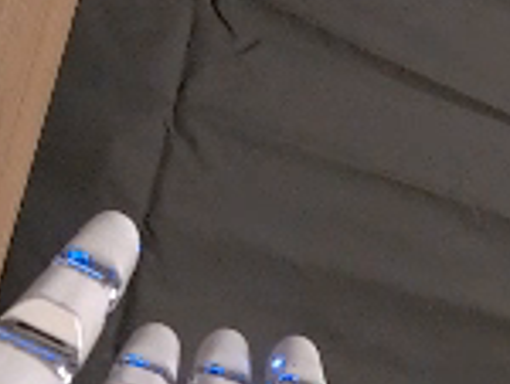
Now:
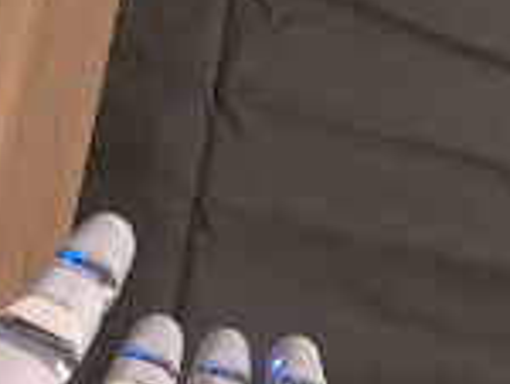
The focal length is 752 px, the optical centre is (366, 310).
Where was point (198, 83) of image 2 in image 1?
[157, 100]
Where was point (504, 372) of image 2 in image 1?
out of view
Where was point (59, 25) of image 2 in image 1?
out of view
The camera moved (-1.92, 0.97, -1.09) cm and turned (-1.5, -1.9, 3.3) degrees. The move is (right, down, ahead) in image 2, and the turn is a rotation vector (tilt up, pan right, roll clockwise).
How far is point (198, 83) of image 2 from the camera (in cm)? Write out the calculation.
Match in image 1: (157, 100)
Lens distortion: small, but non-square pixels can throw off triangulation
Depth ≈ 59.8 cm
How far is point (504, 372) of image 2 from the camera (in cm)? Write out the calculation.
Match in image 1: out of view, so can't triangulate
Depth ≈ 69.9 cm
